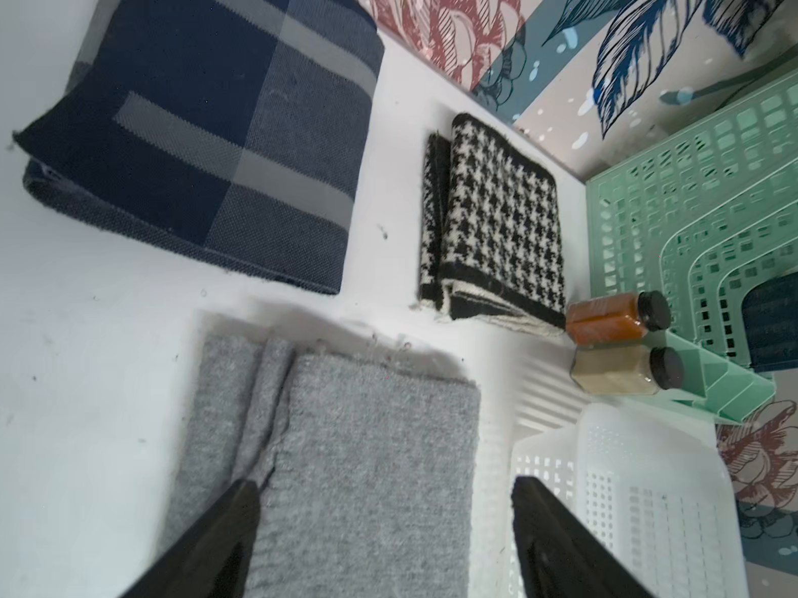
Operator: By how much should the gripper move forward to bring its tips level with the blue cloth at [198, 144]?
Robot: approximately 22.0 cm
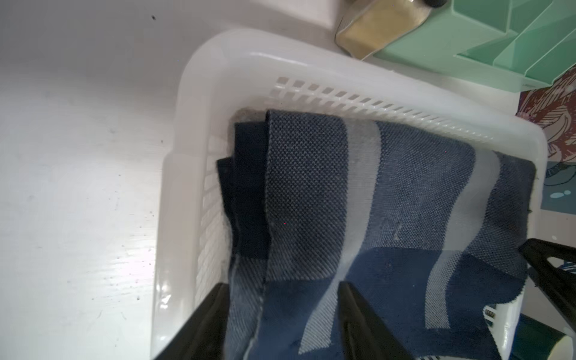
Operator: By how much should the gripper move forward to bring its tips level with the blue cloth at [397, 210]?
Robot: approximately 6.9 cm
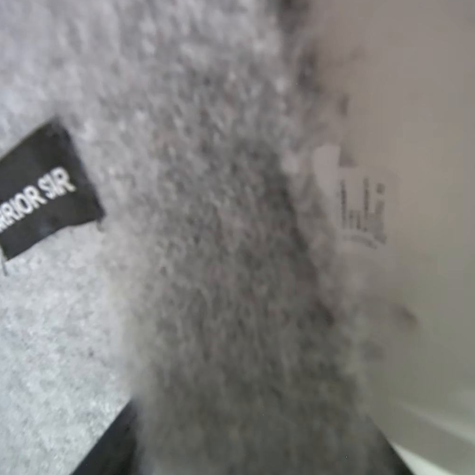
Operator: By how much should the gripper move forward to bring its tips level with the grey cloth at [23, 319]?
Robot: approximately 1.7 cm
